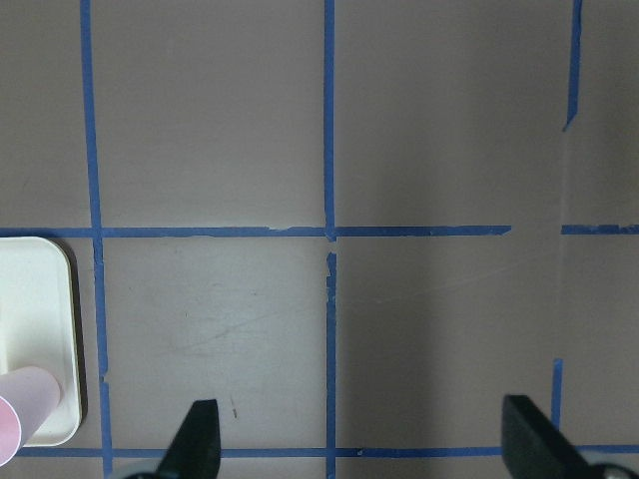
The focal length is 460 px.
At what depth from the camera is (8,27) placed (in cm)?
45.4

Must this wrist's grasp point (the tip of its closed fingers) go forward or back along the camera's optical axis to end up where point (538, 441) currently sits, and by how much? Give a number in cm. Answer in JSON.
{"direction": "back", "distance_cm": 4.0}

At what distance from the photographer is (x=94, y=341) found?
19.14 inches

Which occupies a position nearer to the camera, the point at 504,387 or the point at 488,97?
the point at 488,97

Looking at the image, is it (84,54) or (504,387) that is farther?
(504,387)

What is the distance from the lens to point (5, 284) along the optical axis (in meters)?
0.476

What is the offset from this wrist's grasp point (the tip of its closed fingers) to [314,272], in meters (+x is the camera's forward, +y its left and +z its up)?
(0.319, 0.021, 0.025)

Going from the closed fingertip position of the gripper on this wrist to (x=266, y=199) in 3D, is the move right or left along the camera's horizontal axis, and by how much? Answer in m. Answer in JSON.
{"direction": "left", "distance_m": 0.070}

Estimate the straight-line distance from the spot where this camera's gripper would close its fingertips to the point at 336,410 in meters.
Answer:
0.356

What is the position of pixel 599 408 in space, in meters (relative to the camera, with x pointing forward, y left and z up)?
(0.495, -0.298, -0.180)

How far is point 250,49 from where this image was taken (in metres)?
0.457

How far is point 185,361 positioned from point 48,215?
20.6cm

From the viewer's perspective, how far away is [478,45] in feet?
1.501

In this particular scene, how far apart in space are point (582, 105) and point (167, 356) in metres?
0.498

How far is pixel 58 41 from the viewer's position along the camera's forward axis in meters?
0.456

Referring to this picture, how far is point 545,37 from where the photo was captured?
1.500 ft

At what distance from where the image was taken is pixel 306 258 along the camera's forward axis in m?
0.478

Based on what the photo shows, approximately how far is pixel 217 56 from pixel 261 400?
0.357m

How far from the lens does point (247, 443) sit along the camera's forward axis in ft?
1.633

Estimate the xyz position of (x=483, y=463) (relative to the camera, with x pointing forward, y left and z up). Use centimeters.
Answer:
(50.1, -17.5, -24.1)

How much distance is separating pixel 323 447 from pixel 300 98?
367 mm

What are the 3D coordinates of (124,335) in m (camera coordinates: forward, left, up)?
(0.486, 0.208, -0.099)

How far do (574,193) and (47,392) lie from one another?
1.869 ft

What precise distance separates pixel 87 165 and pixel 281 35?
0.768 ft
